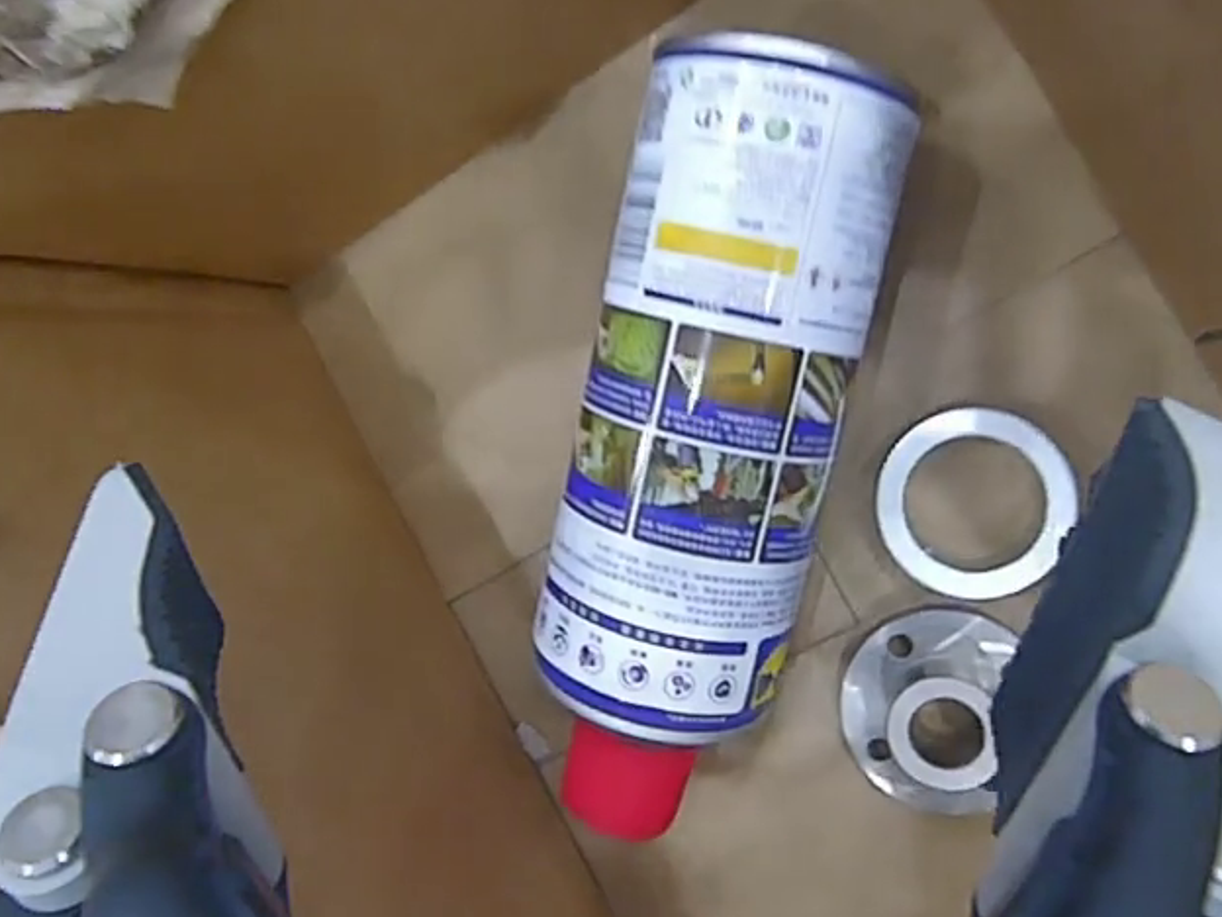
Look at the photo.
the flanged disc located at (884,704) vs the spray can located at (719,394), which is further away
That would be the flanged disc.
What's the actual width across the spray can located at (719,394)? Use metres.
Probably around 0.061 metres.
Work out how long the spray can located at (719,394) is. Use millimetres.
Approximately 198 millimetres.
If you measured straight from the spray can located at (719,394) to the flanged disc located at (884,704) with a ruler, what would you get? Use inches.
4.3 inches or so.
